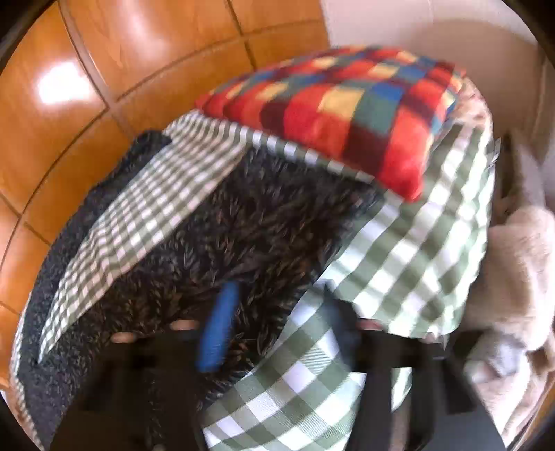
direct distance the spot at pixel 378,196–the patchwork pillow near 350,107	0.090 m
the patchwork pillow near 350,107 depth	0.172 m
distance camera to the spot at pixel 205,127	0.338 m
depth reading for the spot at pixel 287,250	0.156 m
